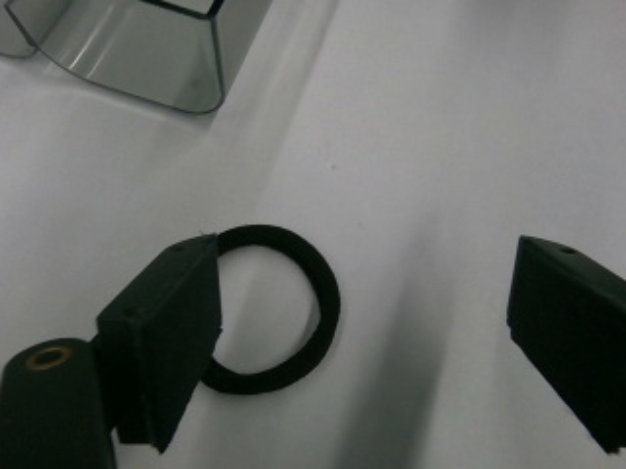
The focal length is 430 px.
Give the depth of point (519, 47) relative to the camera.
Approx. 16.9 centimeters.
What distance is point (474, 32) from the camera at?
Approx. 16.9 centimeters.
How far into the scene is point (384, 370), counting from the camera?
Approx. 12.2 centimeters.
Point (491, 143) — depth?
Approx. 15.2 centimeters.
closest to cam between point (169, 75) and point (597, 282)?
Point (597, 282).
